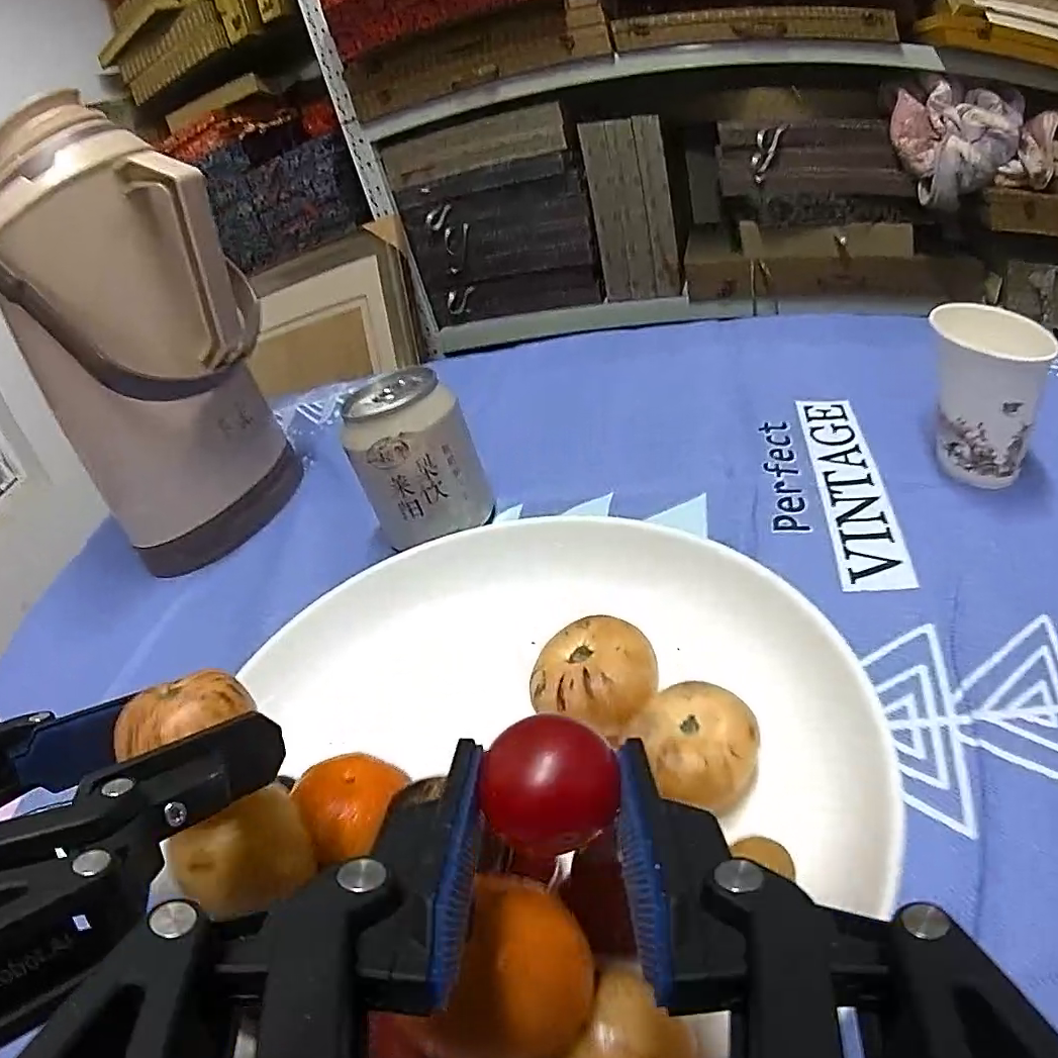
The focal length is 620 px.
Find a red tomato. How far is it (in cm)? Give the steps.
Position in the image: (547, 786)
Edges: (549, 714), (549, 855)
Apparent span = 855 - 714 = 141 px
True span ≈ 2.6 cm
Depth = focal length * true span / apparent span = 620 * 2.6 / 141 = 11.4 cm
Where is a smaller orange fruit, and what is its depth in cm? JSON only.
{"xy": [524, 986], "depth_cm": 10.4}
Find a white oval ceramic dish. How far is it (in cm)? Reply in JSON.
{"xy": [412, 658], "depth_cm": 26.8}
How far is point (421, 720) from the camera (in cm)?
24.8
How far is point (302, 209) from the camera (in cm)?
114.4
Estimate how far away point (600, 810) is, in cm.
10.6
